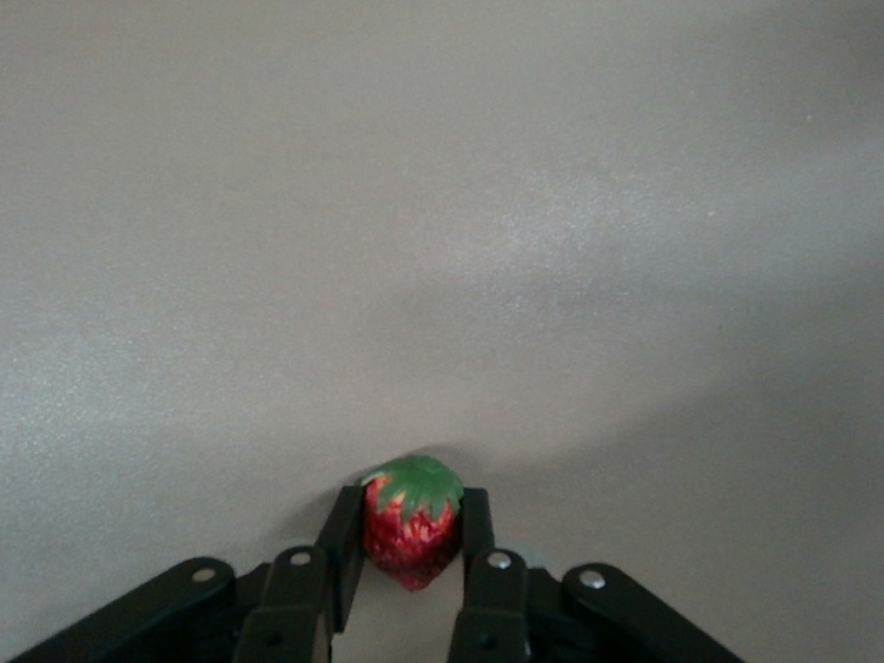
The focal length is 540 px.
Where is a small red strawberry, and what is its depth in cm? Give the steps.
Location: (412, 493)
Edge pixels: (412, 456), (412, 590)
Apparent size = 590 - 456 = 134 px
True size ≈ 3.6 cm
Depth = focal length * true size / apparent size = 540 * 3.6 / 134 = 14.5 cm
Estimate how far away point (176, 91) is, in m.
0.160
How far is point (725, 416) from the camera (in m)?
0.177
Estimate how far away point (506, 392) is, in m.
0.168
